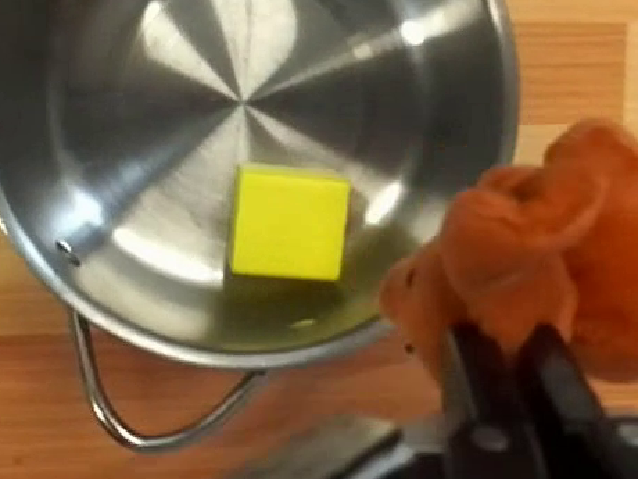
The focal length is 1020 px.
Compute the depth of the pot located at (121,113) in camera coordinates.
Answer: 11.9 inches.
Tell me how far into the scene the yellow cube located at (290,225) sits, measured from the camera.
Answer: 11.1 inches.
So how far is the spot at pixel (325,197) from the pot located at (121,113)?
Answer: 2.7 inches.
